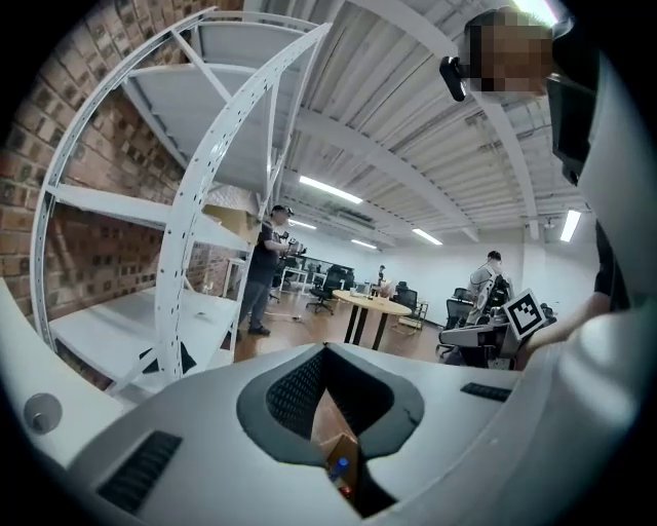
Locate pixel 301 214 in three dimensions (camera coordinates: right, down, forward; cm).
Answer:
(-85.5, -148.2, 475.6)

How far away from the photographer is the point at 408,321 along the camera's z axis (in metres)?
3.600

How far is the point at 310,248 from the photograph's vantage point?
5076mm

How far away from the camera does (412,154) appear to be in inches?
75.78

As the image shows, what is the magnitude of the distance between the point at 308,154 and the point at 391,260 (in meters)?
4.270

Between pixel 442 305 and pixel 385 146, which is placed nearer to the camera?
pixel 385 146

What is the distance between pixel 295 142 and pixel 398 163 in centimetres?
175.5

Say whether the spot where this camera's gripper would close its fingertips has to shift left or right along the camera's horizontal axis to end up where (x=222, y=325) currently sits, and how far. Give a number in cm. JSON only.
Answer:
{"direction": "left", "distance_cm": 51.5}

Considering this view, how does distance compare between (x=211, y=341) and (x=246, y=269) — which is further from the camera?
(x=246, y=269)

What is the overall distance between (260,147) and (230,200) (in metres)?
1.826

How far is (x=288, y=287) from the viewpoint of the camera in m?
5.198

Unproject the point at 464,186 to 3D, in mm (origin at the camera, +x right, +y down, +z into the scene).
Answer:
(2416, -1325, 2075)

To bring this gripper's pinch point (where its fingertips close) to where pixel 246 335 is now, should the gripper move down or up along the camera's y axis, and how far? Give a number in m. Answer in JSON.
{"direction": "down", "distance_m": 0.826}

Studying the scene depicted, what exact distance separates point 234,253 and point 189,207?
3.265 metres

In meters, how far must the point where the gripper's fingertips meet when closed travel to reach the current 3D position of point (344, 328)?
2.851

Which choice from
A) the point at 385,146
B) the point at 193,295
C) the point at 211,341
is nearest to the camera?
the point at 211,341

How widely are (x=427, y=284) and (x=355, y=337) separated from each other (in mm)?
3915

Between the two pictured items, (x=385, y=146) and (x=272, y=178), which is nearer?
(x=272, y=178)

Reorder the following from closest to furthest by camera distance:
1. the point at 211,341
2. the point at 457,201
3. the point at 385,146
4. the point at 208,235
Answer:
the point at 208,235 < the point at 211,341 < the point at 385,146 < the point at 457,201

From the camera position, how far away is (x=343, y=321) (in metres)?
3.127

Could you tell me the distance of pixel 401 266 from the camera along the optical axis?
5283 mm

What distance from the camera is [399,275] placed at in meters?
5.202

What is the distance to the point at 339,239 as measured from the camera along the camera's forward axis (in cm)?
519.2

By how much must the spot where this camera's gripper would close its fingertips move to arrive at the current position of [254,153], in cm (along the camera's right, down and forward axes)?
(-33.4, -52.6, 45.5)

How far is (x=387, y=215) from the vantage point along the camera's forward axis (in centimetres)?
408.1

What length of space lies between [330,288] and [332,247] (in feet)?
6.440

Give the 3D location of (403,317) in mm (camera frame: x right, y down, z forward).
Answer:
(2011, 1520, 3764)
